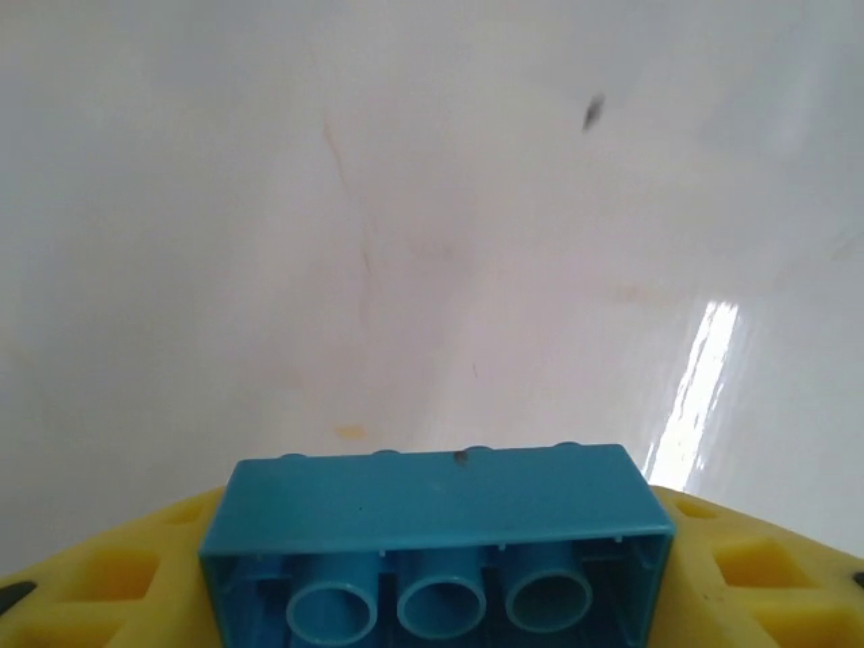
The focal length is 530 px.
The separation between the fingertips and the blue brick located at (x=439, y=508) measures 2.2 cm.
